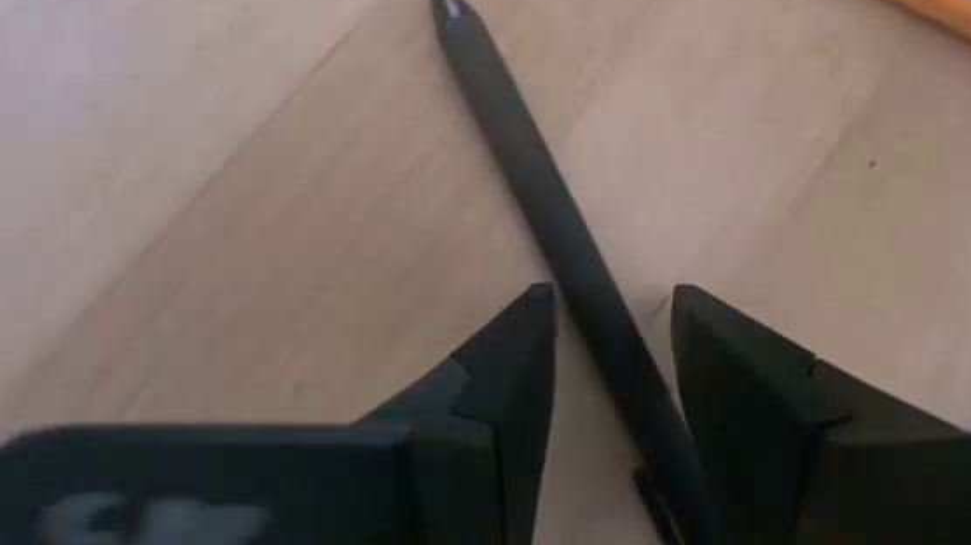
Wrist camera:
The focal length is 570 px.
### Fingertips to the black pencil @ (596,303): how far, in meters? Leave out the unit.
0.010

